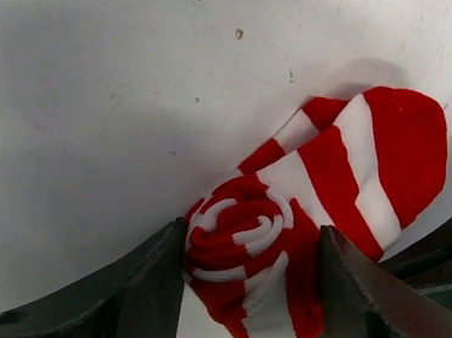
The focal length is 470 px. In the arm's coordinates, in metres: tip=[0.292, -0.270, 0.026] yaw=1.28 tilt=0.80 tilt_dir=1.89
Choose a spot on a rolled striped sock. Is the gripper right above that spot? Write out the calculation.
Rolled striped sock: at (333, 175)
Going straight down, the gripper lands at: (251, 233)
Error right in the picture ≈ 0.036 m
Error up in the picture ≈ 0.010 m
Picture right, in the arm's axes = (cos(yaw), sin(yaw)) = (cos(1.28), sin(1.28)) = (0.287, 0.958)
Picture up, in the arm's axes = (-sin(yaw), cos(yaw)) = (-0.958, 0.287)
Move = error right × picture right + error up × picture up = 0.036 × (0.287, 0.958) + 0.010 × (-0.958, 0.287) = (0.001, 0.037) m
New position = tip + move = (0.292, -0.270) + (0.001, 0.037) = (0.293, -0.233) m
Distance to move = √(0.001² + 0.037²) = 0.037 m
Lined up (within 0.02 m)? 0.037 ≥ 0.02, so no
